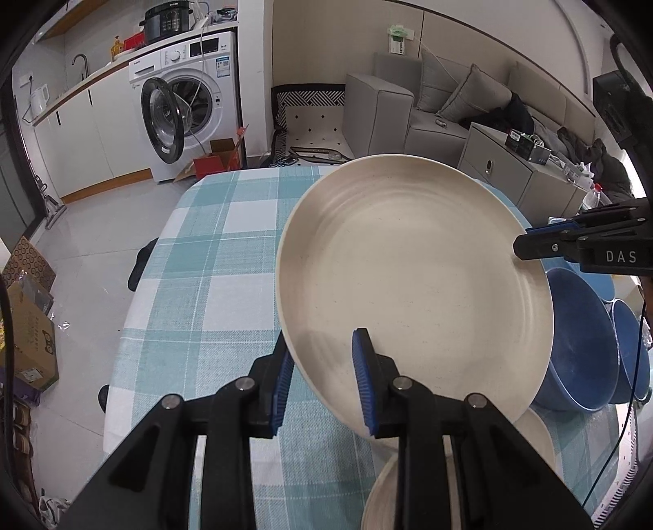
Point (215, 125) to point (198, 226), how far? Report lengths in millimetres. Around 1104 mm
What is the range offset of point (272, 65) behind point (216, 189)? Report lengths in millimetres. Around 867 mm
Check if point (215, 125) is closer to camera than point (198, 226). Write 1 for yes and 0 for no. 0
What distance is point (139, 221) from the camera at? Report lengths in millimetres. Around 1053 mm
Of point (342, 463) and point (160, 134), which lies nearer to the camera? Point (342, 463)
